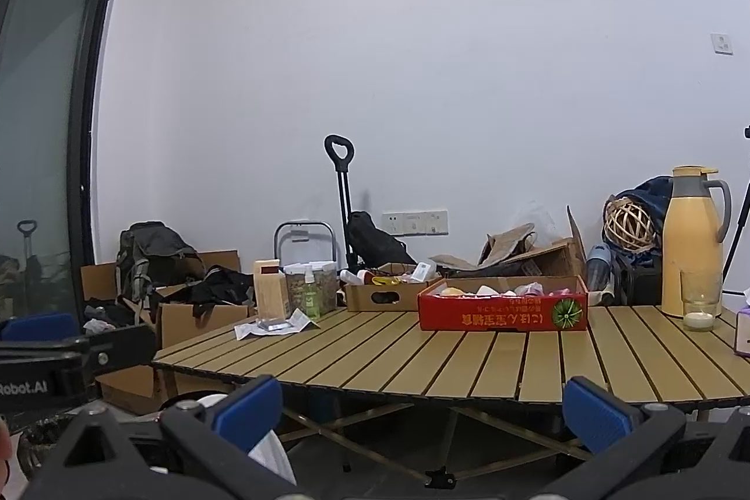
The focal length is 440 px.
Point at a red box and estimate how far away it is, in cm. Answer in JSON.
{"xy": [502, 313], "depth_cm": 79.4}
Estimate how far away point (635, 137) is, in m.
1.364
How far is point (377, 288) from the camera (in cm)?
104.4
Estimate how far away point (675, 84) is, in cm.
128.9
